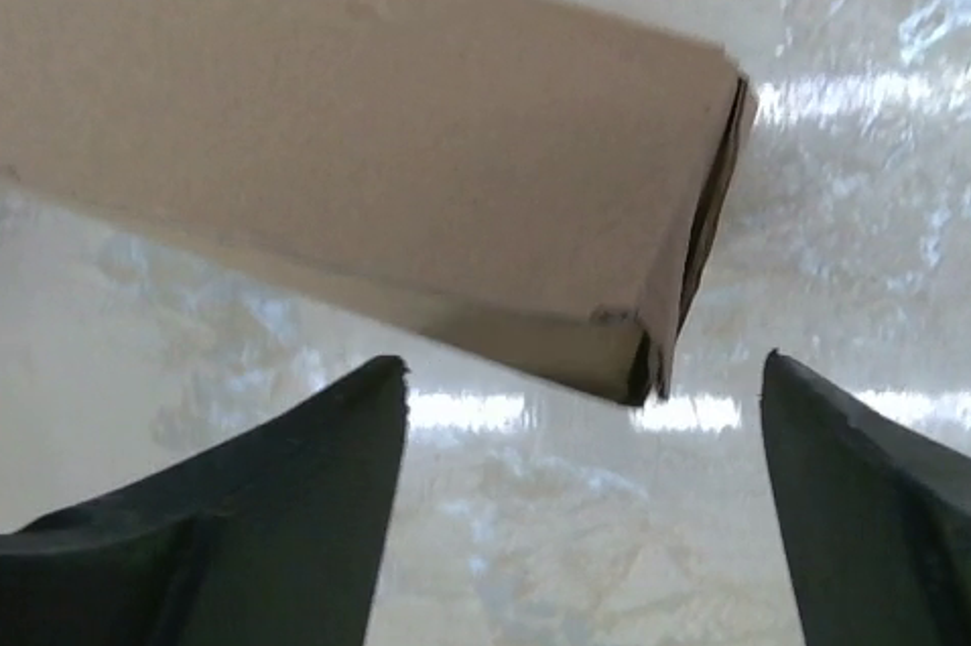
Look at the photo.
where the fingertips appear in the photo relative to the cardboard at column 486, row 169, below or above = below
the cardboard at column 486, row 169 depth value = 4 inches
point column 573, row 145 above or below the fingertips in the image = above
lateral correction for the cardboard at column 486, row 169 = left
